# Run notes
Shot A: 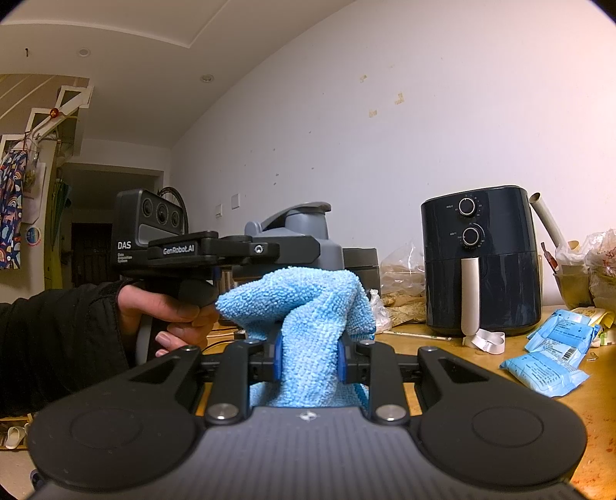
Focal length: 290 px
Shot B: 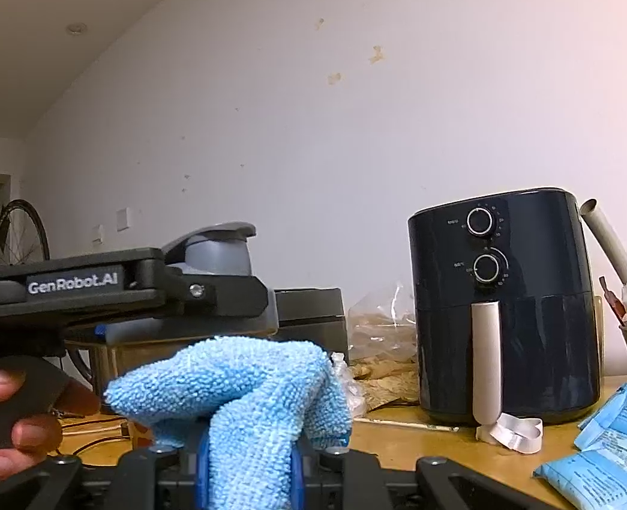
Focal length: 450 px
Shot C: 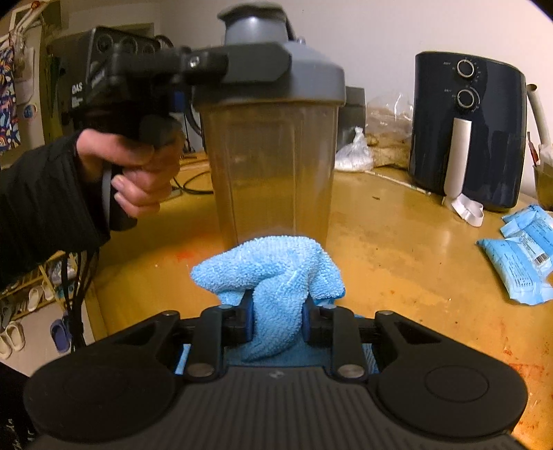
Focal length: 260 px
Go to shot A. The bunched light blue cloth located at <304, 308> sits 115 millimetres from the camera.
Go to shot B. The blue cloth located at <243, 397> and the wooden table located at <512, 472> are 351 millimetres apart.
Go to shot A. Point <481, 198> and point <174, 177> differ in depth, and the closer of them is point <481, 198>.
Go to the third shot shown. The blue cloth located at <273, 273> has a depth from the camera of 114 millimetres.
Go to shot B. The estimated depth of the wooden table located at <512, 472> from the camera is 346 millimetres.
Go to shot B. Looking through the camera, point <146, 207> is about 1631 millimetres away.
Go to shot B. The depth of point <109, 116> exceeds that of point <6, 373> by 1673 millimetres.
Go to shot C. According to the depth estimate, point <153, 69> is 80 millimetres from the camera.
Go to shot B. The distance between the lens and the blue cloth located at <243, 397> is 110 millimetres.
